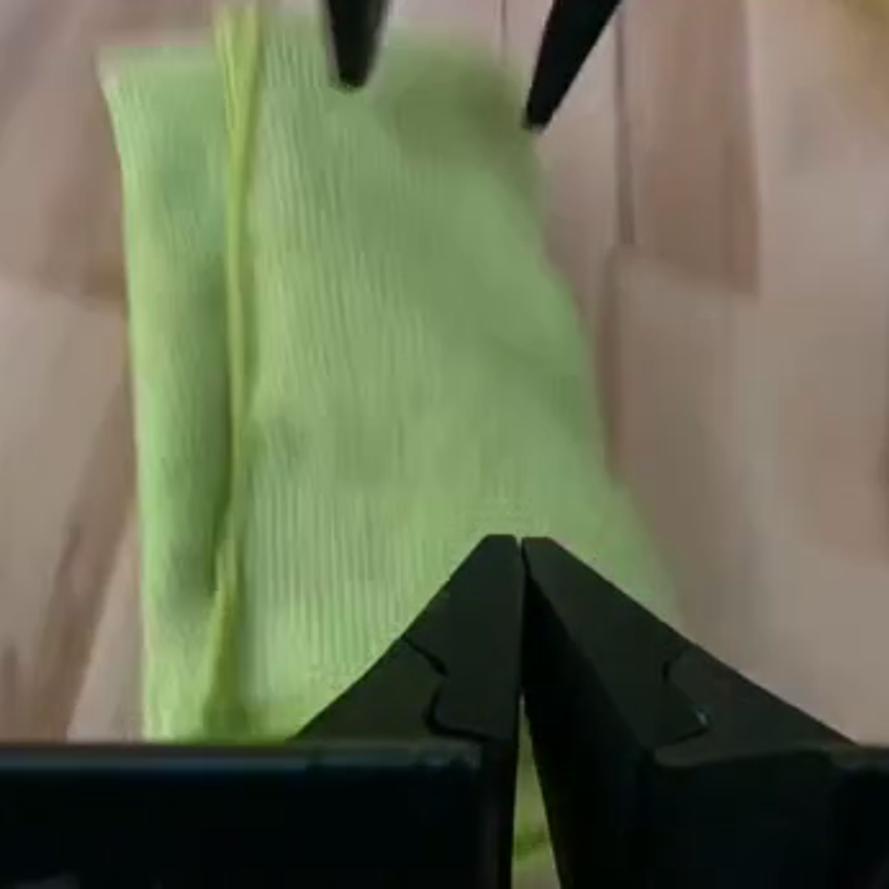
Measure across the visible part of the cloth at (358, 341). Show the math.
True size ≈ 9.1 cm
Endpoints: (137, 409), (560, 281)
Size in the image = √((560 − 137)² + (409 − 281)²) = 442 px
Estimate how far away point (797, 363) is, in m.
0.202
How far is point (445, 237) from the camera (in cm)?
17.5
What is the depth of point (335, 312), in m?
0.161
